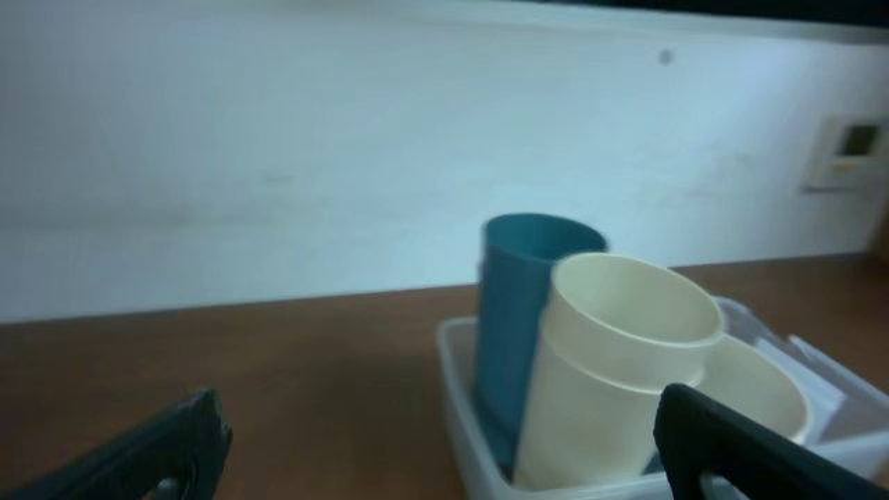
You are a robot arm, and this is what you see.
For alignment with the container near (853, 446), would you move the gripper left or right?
right
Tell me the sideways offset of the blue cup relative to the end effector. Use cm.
7.1 centimetres to the right
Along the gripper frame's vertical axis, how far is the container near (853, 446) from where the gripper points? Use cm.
18.5 centimetres down
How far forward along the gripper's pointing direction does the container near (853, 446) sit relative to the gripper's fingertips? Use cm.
about 14.7 centimetres
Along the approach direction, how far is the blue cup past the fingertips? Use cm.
about 26.3 centimetres
